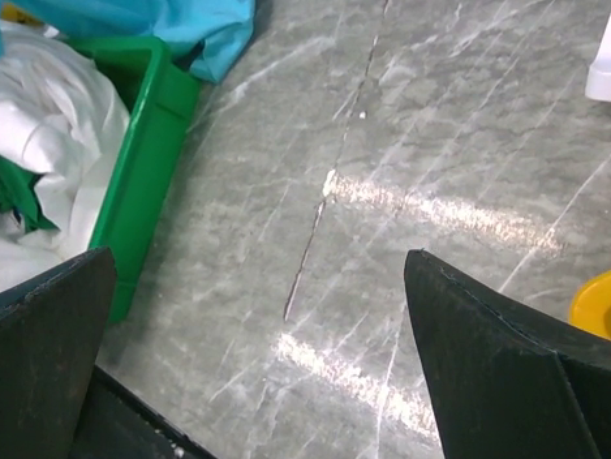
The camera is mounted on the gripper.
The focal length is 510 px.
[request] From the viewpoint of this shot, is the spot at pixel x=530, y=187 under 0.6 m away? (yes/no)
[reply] yes
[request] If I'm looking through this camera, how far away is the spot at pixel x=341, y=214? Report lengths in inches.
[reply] 13.5 in
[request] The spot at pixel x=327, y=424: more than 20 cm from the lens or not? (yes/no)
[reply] yes
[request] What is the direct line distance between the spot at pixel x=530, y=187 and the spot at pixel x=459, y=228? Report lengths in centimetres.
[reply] 4.4 cm
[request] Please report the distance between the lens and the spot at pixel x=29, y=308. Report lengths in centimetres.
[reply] 9.8 cm
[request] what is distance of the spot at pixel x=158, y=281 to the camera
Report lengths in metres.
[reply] 0.425 m
